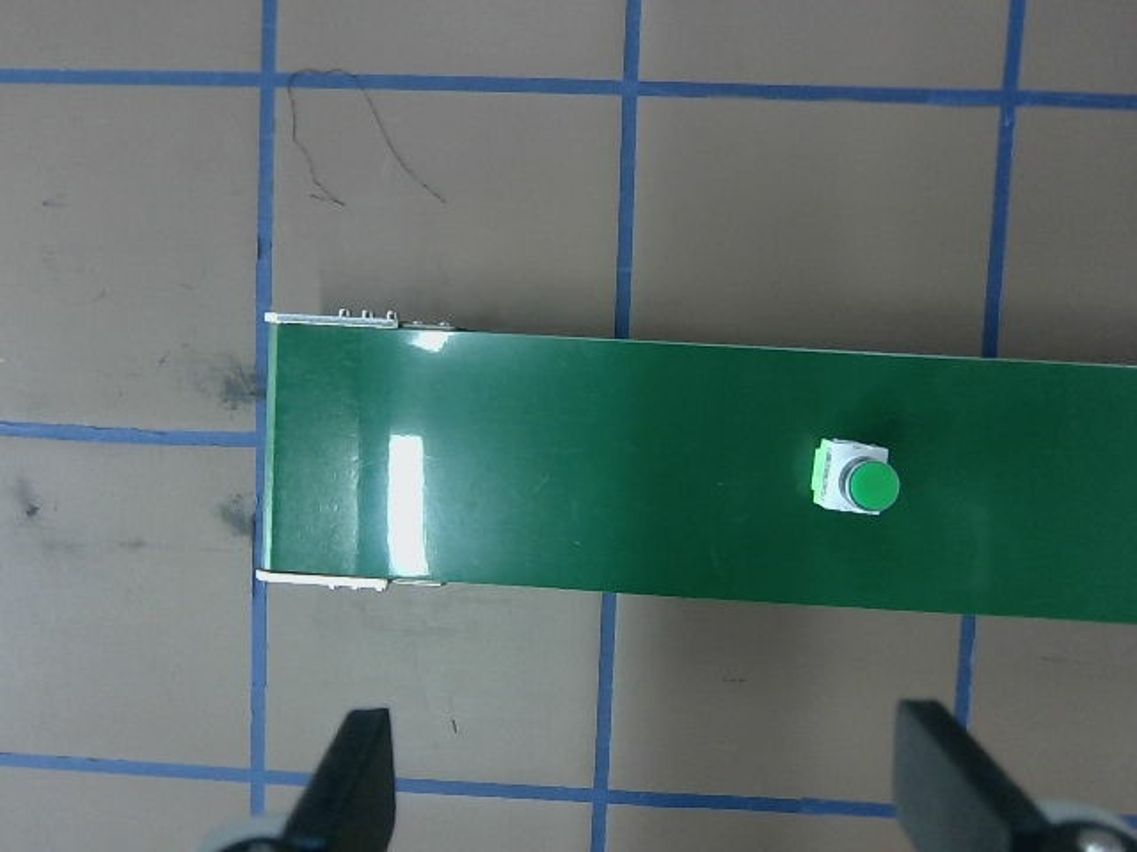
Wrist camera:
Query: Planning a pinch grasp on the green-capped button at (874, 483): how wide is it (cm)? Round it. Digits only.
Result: 3
